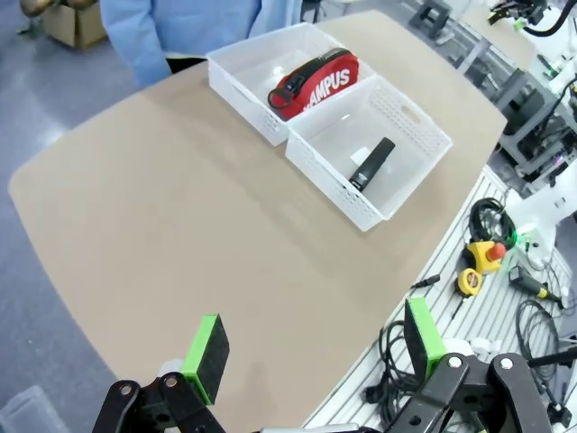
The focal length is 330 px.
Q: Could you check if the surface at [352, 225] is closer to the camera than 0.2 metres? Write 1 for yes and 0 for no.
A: 0
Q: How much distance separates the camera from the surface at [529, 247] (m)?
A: I'd estimate 0.784 metres.
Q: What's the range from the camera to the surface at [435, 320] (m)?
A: Approximately 0.656 metres.
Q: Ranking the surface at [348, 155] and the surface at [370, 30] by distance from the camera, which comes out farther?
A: The surface at [370, 30] lies farther out.
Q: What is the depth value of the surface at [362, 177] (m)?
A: 0.537 metres.
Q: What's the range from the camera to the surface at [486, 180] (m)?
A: Around 0.909 metres.
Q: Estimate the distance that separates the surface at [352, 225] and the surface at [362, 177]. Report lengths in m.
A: About 0.083 metres apart.
